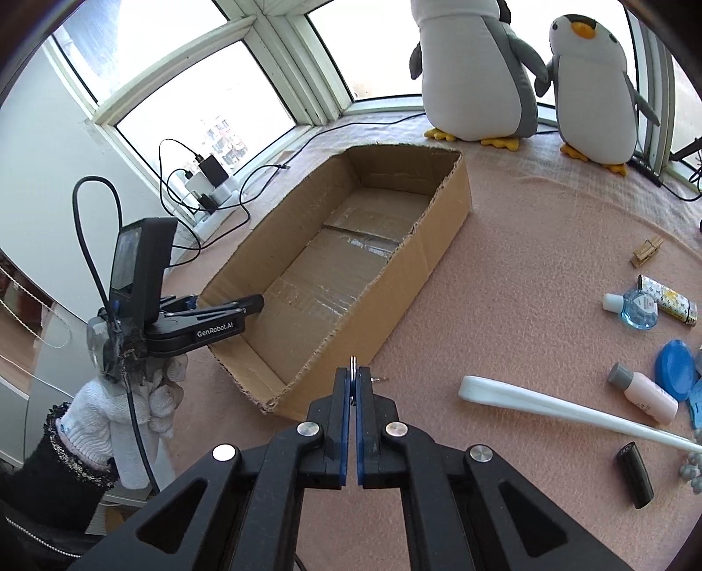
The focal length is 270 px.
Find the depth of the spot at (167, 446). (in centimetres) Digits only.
24.2

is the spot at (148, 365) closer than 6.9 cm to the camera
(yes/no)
no

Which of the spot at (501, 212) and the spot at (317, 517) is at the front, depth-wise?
spot at (317, 517)

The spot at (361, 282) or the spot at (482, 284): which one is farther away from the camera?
spot at (361, 282)

